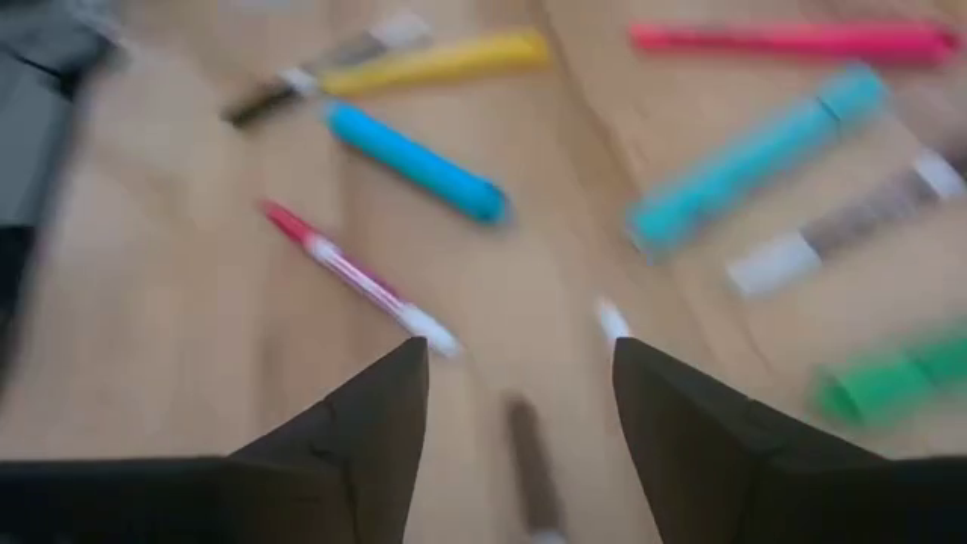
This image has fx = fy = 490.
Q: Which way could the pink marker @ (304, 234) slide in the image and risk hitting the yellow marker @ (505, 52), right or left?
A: right
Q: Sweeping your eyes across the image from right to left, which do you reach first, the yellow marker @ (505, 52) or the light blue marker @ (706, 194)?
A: the light blue marker
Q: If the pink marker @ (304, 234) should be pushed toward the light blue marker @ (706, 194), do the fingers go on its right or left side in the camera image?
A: left
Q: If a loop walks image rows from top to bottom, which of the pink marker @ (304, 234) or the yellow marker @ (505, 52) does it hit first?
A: the yellow marker
